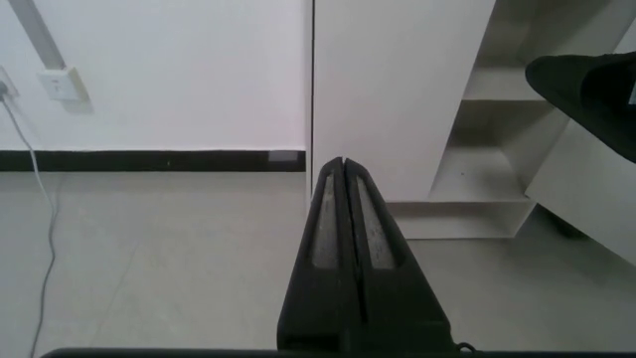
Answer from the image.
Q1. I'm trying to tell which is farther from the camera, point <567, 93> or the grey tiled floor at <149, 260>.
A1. the grey tiled floor at <149, 260>

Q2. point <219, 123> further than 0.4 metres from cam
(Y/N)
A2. Y

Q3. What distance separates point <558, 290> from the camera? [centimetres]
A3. about 60.3 centimetres

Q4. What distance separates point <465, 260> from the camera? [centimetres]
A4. about 64.3 centimetres

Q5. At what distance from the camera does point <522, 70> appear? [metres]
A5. about 0.577 metres

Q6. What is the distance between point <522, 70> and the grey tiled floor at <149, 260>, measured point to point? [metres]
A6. about 0.770 metres

